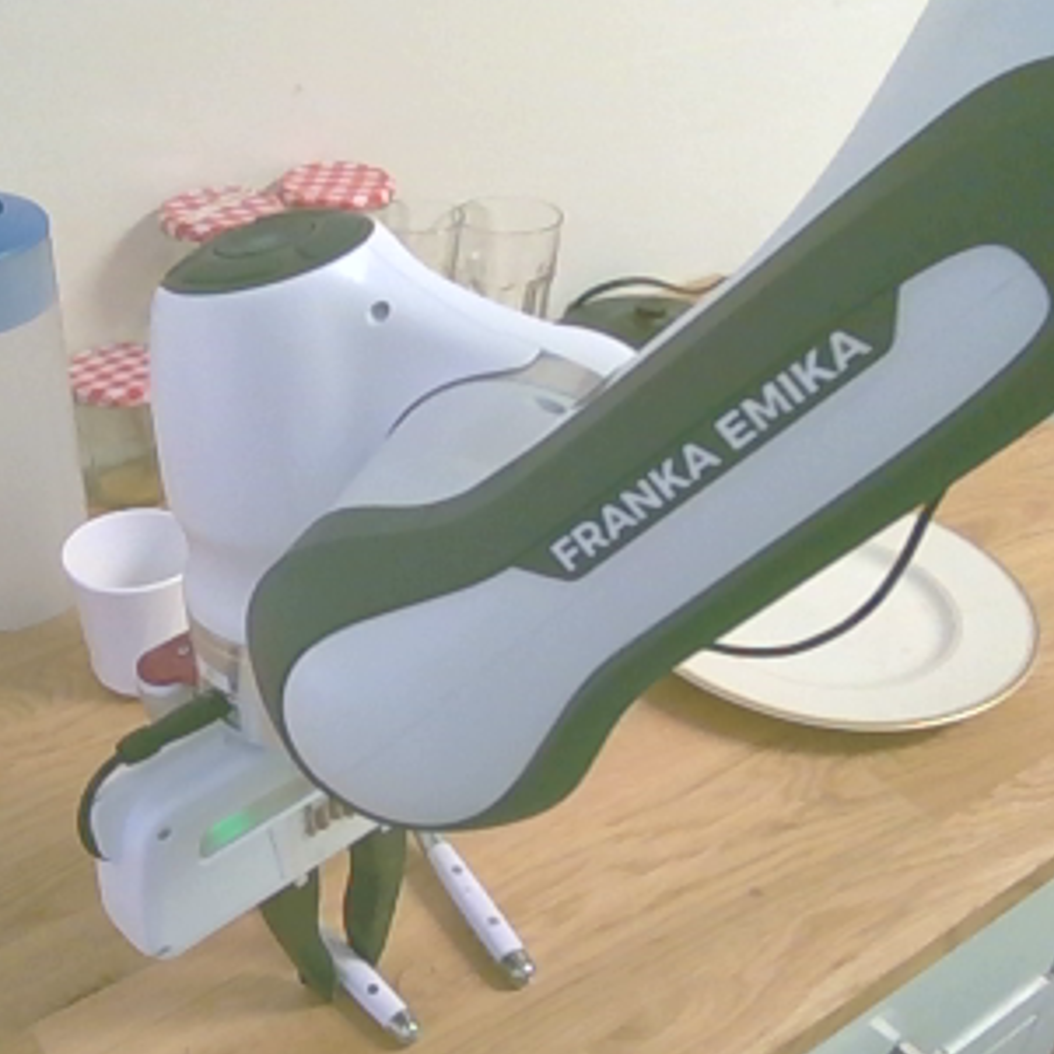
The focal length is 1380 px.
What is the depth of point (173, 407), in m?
0.432
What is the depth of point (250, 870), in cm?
52.7
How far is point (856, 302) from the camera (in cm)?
27.2
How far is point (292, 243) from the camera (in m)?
0.416
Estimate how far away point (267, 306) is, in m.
0.401
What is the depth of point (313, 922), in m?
0.581
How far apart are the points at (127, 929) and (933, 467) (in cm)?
33.9
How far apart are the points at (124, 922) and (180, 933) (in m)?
0.021
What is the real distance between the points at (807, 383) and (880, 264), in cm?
2.7
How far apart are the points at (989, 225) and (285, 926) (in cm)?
40.6
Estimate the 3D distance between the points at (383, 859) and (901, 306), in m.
0.374
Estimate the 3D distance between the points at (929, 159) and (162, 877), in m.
0.344
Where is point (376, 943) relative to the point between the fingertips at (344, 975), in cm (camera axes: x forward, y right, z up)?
-1.0, 1.4, 1.7
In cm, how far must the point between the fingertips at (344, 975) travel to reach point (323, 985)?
2.8
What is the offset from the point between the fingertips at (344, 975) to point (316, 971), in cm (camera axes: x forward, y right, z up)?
-3.5, -1.2, 1.0
